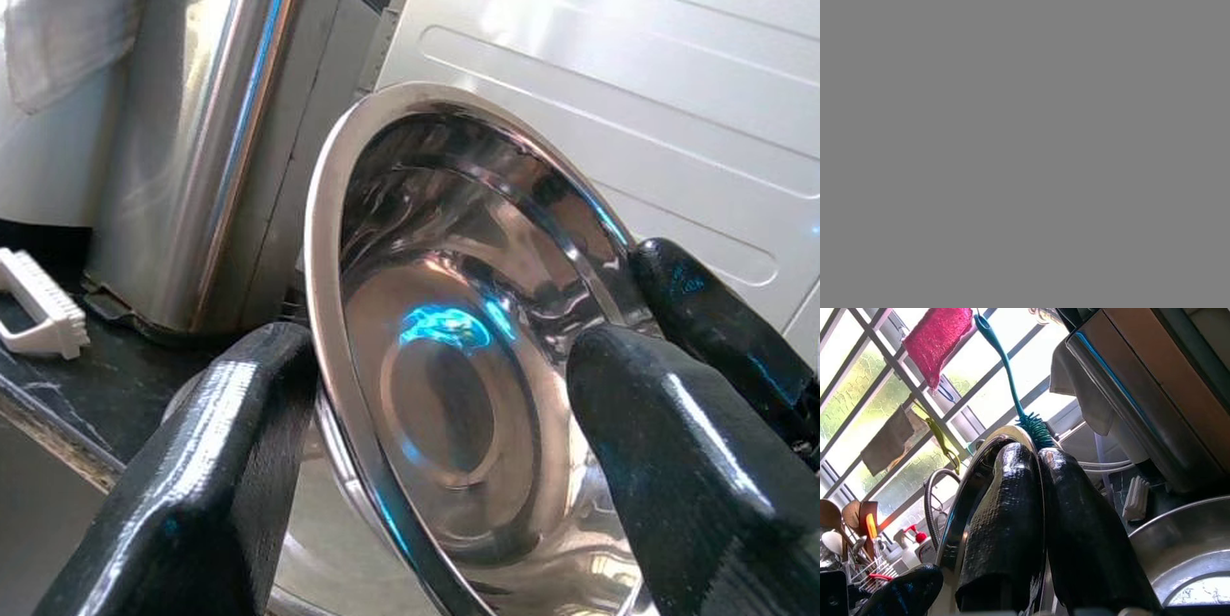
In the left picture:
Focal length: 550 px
How far are pixel column 168, row 364 and the bowl at column 445, row 394 from each other? Answer in centimeters. -> about 20.8 cm
how much deeper in the frame is pixel column 56, row 8 than pixel column 528, row 165
Answer in centimeters. -> about 10.7 cm
What's the straight distance from pixel column 478, row 324 over to pixel column 702, row 454? Answer in centimeters. -> about 11.5 cm
Please estimate how far pixel column 528, row 165 lies from pixel column 56, row 8. Answer in centimeters. -> about 27.4 cm
nearer the camera? pixel column 478, row 324 or pixel column 702, row 454 -> pixel column 702, row 454
